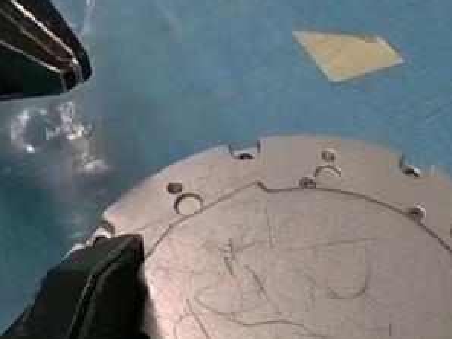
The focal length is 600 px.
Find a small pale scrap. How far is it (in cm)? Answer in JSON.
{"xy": [342, 55], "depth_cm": 19.2}
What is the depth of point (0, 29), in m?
0.106
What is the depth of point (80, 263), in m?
0.086
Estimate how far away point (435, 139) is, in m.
0.169
